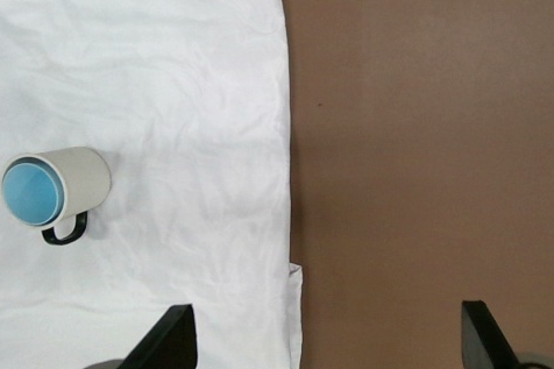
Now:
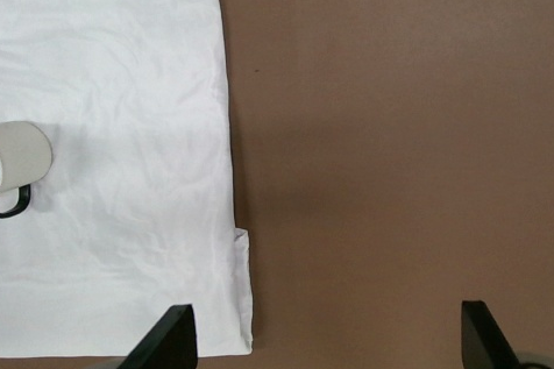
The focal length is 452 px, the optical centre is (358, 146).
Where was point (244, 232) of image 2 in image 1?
[299, 268]
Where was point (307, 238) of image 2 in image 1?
[363, 276]
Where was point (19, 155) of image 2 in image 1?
[82, 182]
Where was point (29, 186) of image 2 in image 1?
[86, 213]
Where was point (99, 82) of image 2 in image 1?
[162, 111]
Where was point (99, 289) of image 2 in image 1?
[147, 320]
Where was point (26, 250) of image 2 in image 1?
[77, 277]
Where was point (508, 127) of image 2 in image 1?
out of view
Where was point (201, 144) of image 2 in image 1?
[261, 177]
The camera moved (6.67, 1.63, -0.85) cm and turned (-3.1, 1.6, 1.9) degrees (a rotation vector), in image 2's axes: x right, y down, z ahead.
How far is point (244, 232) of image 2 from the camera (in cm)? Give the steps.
In image 1: (299, 268)
Lens distortion: small
Without the rotation = (299, 268) rotated by (3.1, -1.6, -1.9) degrees = (291, 245)
Disparity in x = 291 - 244 = 47 px
Pixels from centre = 291 - 358 = -67 px
Depth = (focal length * move right - pixels from centre * move ahead) / disparity = (452 * 6.67 - (-67) * (-0.85)) / 47 = (3014.84 - 56.95) / 47 = 2957.89 / 47 = 62.9 cm
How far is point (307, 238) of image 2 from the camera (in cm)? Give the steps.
In image 1: (363, 276)
Lens distortion: small
Without the rotation = (363, 276) rotated by (3.1, -1.6, -1.9) degrees = (354, 250)
Disparity in x = 354 - 307 = 47 px
Pixels from centre = 354 - 358 = -4 px
Depth = (focal length * move right - pixels from centre * move ahead) / disparity = (452 * 6.67 - (-4) * (-0.85)) / 47 = (3014.84 - 3.4) / 47 = 3011.44 / 47 = 64.1 cm
